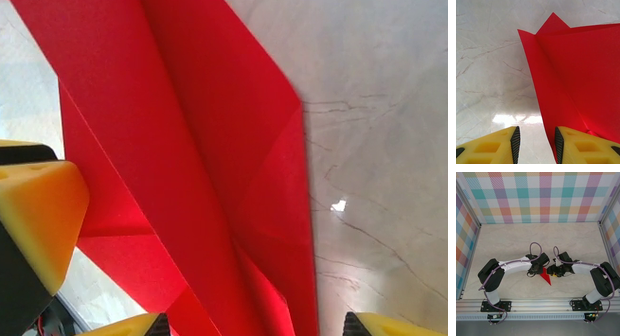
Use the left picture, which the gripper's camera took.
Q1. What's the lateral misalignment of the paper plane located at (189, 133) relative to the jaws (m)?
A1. Left by 0.022 metres

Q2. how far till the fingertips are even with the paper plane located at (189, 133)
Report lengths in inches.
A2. 2.0 inches

